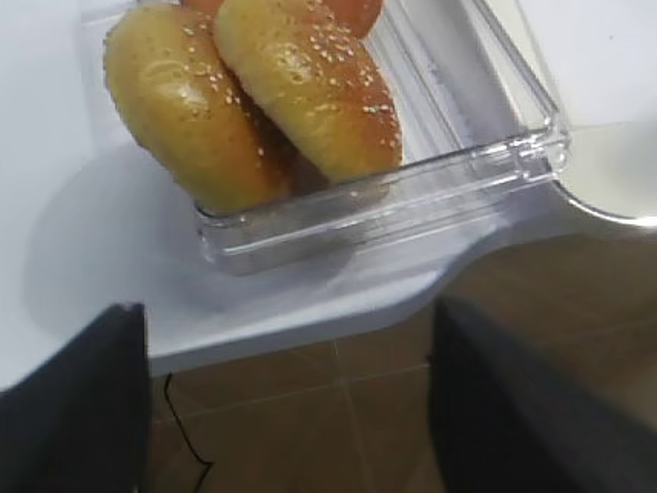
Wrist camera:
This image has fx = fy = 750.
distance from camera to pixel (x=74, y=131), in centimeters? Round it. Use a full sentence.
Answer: From the lens, pixel (x=74, y=131) is about 34 cm away.
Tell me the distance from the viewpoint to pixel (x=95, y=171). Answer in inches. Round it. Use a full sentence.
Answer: The distance from the camera to pixel (x=95, y=171) is 13 in.
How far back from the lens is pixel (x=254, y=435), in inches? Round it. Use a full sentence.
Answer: The estimated depth of pixel (x=254, y=435) from the camera is 42 in.
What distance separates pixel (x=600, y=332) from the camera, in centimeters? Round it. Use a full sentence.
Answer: Along the camera's viewing axis, pixel (x=600, y=332) is 113 cm out.
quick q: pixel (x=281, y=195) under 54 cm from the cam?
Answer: yes
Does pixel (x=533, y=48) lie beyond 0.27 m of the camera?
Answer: yes
